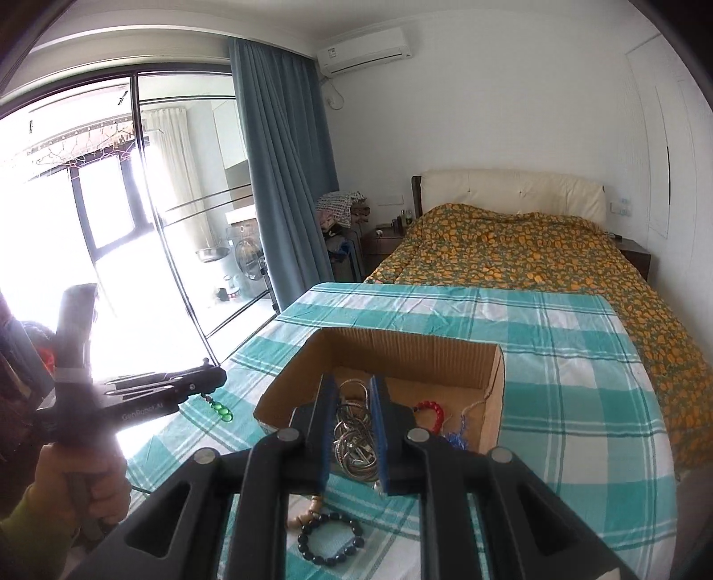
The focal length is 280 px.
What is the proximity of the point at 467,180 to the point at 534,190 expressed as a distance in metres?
0.562

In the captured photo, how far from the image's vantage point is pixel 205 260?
2.655 meters

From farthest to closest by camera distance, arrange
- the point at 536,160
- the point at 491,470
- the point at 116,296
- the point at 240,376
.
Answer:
the point at 116,296, the point at 536,160, the point at 240,376, the point at 491,470

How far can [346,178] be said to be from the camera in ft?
8.200

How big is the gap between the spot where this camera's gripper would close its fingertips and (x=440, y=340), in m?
0.268

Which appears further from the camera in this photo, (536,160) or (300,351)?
(536,160)

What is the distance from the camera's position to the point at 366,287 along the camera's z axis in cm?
79.1

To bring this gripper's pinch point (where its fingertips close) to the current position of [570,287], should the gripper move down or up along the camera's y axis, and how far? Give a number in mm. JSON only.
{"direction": "up", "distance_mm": 140}

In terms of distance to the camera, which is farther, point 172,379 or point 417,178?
point 417,178

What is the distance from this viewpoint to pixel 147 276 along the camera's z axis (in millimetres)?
2372

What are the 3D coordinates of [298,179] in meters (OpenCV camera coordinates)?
(-0.377, -0.920, 1.781)

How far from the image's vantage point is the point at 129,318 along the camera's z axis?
2.205m

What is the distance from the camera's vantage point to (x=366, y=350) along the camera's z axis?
43.6cm

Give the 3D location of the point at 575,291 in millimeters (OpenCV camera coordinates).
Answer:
(1094, -86, 1010)

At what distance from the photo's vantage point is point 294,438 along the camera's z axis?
0.234 feet

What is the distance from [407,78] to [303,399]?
2.531 metres

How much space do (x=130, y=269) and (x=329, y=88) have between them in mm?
2742

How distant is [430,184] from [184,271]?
2645 millimetres

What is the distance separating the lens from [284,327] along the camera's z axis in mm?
664

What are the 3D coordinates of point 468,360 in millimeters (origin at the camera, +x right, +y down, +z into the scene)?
(166, 74, 360)

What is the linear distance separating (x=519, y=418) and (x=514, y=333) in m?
0.209

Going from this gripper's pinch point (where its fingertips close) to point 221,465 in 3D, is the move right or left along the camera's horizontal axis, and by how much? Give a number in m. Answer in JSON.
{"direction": "left", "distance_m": 0.037}

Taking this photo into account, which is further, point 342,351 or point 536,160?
point 536,160

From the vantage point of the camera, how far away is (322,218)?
2.204 meters

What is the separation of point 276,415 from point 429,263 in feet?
4.781

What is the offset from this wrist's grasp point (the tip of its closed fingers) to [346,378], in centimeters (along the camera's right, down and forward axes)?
(-0.9, 8.2, 33.1)

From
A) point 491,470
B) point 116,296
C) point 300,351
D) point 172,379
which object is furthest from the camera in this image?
point 116,296
